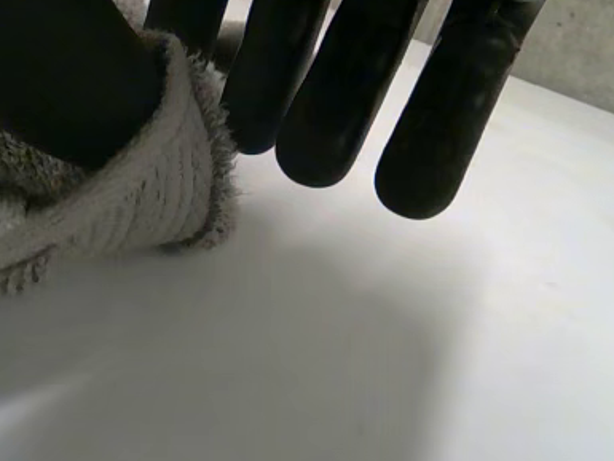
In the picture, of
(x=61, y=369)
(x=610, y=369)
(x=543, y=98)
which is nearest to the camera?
(x=61, y=369)

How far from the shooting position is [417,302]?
0.178 metres

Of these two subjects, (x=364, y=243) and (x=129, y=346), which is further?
(x=364, y=243)

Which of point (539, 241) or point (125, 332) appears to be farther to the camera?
point (539, 241)

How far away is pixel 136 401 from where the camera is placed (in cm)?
12.3

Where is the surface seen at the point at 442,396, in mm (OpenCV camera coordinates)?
(30, 37, 148)

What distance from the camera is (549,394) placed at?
6.32 inches

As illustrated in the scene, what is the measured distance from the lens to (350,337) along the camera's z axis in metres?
0.156

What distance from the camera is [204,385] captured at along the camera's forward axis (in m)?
0.131

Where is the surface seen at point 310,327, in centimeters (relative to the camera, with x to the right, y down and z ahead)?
(0.0, 2.3, 15.5)

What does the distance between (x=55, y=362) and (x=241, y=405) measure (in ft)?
0.131

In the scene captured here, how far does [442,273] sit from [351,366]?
60 mm

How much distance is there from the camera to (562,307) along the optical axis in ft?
0.659

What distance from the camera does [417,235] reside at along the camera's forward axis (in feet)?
0.702

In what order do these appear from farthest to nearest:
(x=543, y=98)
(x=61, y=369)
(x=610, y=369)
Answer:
(x=543, y=98)
(x=610, y=369)
(x=61, y=369)

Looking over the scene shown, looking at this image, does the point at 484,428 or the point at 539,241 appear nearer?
the point at 484,428

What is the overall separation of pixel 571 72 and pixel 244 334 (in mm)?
533

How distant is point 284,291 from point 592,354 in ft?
0.283

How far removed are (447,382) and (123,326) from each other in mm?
76

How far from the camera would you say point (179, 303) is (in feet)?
0.497

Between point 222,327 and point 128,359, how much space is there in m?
0.024

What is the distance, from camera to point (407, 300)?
17.8cm

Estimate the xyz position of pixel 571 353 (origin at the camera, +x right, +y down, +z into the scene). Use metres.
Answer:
(0.070, 0.033, 0.180)
